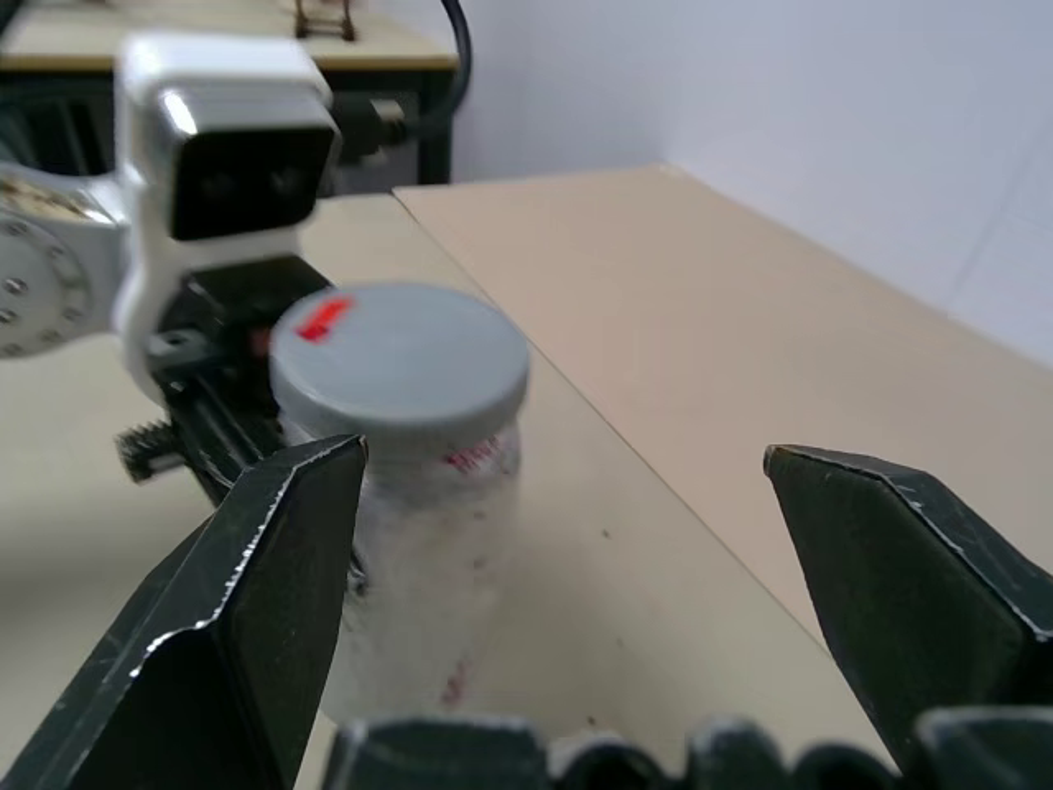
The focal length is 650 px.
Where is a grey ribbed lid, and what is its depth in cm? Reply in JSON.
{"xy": [412, 366], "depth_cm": 12.4}
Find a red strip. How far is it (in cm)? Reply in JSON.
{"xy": [320, 321], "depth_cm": 13.3}
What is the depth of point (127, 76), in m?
0.146
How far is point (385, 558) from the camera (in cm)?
13.3
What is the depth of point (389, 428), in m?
0.113
